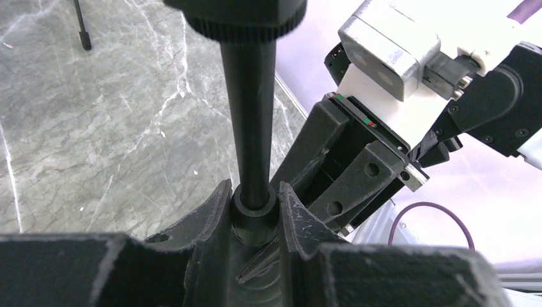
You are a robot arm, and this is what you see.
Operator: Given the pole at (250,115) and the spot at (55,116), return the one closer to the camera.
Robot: the pole at (250,115)
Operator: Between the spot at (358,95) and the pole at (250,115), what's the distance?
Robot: 0.110 metres
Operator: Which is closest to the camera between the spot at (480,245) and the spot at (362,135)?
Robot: the spot at (362,135)
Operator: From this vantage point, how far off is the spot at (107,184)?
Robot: 0.309 metres
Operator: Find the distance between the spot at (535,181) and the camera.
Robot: 0.432 metres
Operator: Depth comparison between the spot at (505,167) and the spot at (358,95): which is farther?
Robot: the spot at (505,167)
